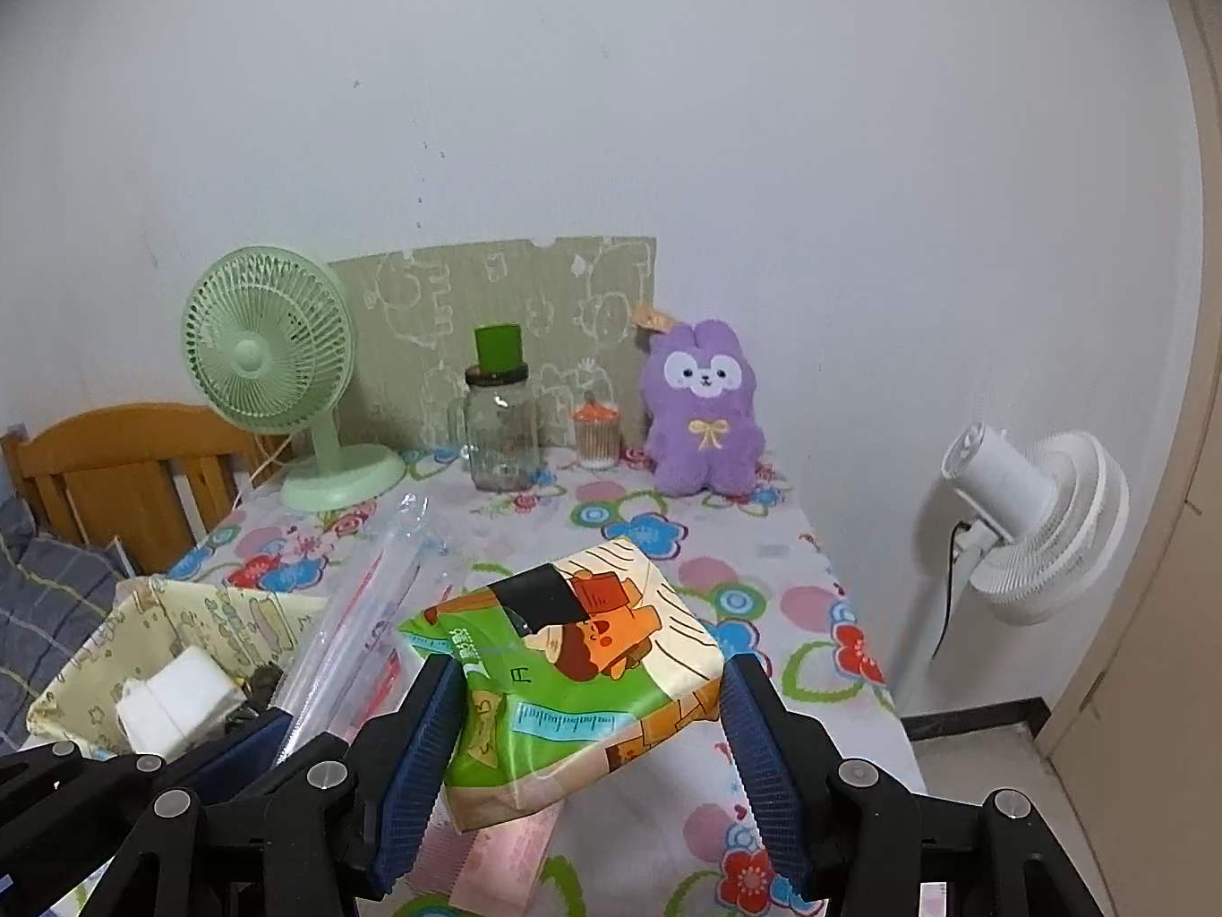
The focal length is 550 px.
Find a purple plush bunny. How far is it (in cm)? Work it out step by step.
Position in the image: (705, 419)
Edge pixels: (645, 407), (754, 400)
Span in pixels = √((754 − 645)² + (407 − 400)²) = 109 px
Actual span ≈ 12.8 cm
Distance = focal length × actual span ÷ span in pixels = 550 × 12.8 ÷ 109 = 64.6 cm
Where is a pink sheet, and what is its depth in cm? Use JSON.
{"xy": [499, 862], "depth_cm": 25.1}
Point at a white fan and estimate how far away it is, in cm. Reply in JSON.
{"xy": [1036, 513], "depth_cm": 54.0}
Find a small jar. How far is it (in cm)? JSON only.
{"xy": [597, 437], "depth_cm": 66.1}
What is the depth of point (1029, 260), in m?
0.546
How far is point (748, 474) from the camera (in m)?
0.604
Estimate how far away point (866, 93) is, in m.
0.472
